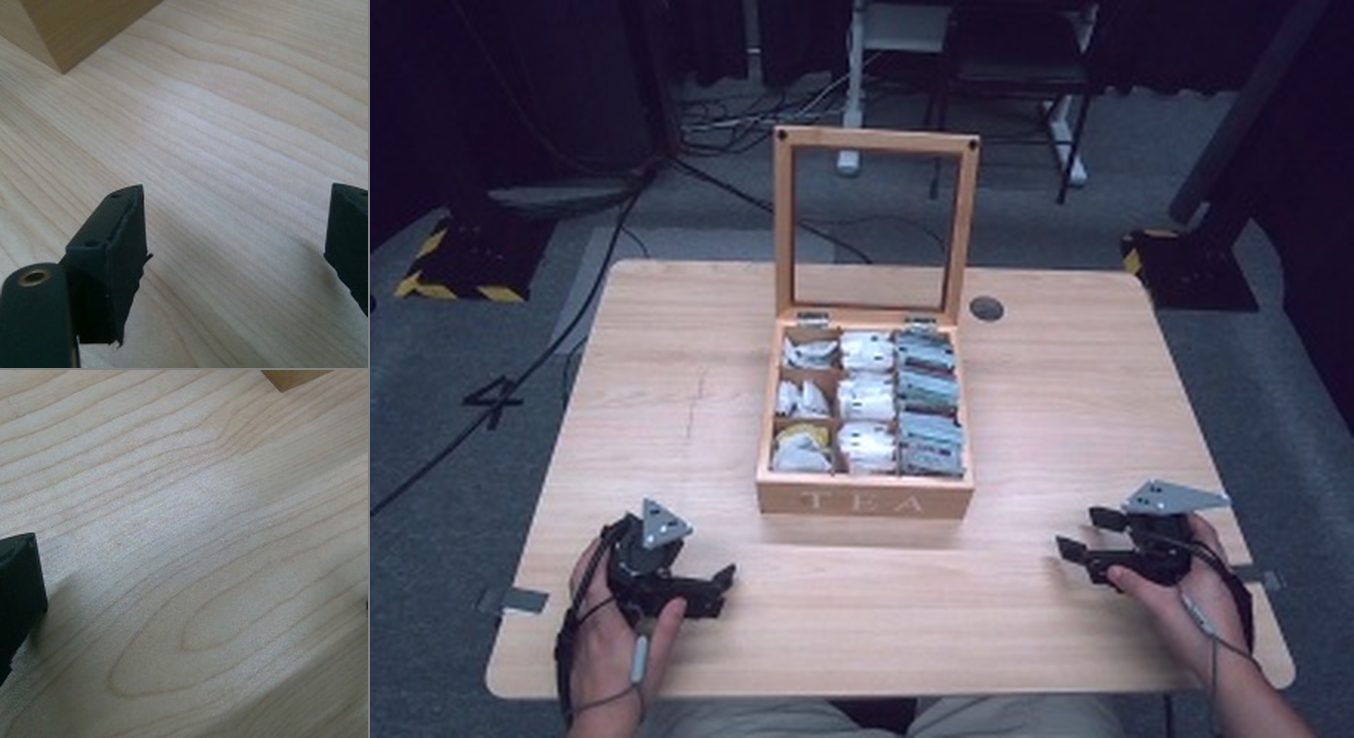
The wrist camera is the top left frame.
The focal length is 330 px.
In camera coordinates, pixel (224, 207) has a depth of twelve centimetres.
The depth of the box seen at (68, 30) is sixteen centimetres.
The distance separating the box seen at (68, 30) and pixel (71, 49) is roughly one centimetre.
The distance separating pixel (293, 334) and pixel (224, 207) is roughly five centimetres.
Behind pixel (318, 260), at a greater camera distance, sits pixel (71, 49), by six centimetres.
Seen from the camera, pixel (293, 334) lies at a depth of ten centimetres.
